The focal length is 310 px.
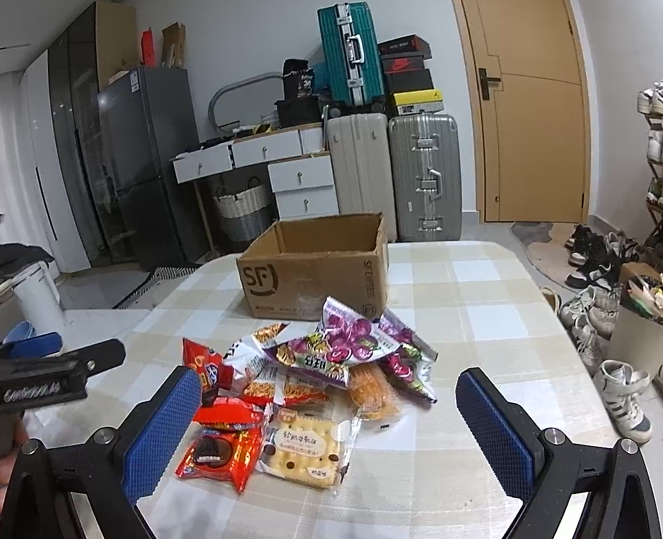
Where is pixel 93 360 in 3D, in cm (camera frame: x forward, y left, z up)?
(16.6, 17.0, -6.3)

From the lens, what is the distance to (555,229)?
2011 millimetres

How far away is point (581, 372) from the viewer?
263mm

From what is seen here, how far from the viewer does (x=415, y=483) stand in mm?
208

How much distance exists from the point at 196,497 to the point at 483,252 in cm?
63.0

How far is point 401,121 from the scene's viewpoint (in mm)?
1519

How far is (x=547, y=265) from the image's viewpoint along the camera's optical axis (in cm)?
151.7

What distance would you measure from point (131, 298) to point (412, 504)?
233.2cm

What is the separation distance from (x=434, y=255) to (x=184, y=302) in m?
0.516

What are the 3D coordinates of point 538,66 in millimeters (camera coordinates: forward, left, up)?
(1647, -1643, 1640)

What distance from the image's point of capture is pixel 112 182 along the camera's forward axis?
6.650 ft

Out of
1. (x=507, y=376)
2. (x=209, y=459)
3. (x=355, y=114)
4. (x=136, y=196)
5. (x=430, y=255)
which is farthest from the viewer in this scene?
(x=136, y=196)

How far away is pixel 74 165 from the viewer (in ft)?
6.668

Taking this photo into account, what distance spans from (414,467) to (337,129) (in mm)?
1670

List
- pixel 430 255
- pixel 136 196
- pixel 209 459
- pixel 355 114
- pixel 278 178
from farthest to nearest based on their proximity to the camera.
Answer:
pixel 136 196, pixel 278 178, pixel 355 114, pixel 430 255, pixel 209 459

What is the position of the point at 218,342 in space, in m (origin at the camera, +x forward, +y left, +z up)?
(0.440, 0.173, -0.109)

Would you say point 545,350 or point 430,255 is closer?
point 545,350

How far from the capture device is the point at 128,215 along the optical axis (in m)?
2.115

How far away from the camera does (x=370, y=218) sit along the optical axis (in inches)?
20.56

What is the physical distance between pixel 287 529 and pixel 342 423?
108mm

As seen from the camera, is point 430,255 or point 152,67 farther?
point 152,67

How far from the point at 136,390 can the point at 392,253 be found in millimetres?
534

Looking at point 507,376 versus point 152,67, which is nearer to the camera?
point 507,376
